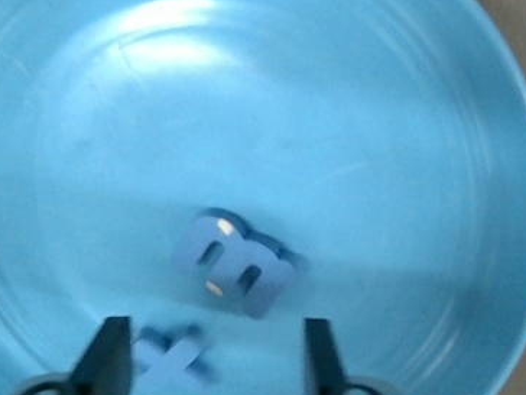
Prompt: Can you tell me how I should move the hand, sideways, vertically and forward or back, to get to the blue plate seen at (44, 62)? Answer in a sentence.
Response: The blue plate seen at (44, 62) is 5.3 cm left, 9.0 cm up and 1.6 cm forward.

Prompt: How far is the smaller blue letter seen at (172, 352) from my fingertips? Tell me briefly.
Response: Close to 3.5 cm.

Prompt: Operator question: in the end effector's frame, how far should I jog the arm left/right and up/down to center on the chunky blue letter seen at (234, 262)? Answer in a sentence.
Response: To center the chunky blue letter seen at (234, 262) on the tool axis, the gripper moves 0.5 cm right and 2.7 cm up.

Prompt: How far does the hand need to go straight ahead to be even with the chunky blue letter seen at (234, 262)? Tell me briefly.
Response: Looks like 1.5 cm.

